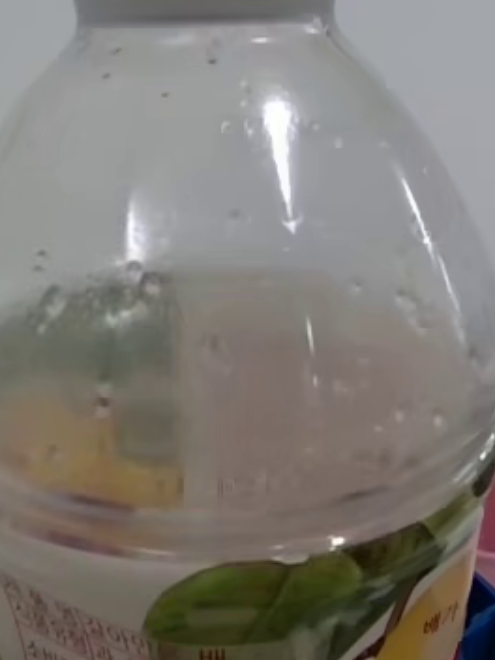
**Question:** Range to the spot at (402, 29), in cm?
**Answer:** 49.1 centimetres

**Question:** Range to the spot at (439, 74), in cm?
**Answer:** 52.0 centimetres

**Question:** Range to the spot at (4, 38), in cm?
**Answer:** 34.8 centimetres

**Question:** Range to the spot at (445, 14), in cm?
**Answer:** 51.0 centimetres

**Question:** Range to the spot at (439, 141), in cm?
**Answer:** 53.7 centimetres

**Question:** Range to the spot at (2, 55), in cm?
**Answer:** 34.9 centimetres

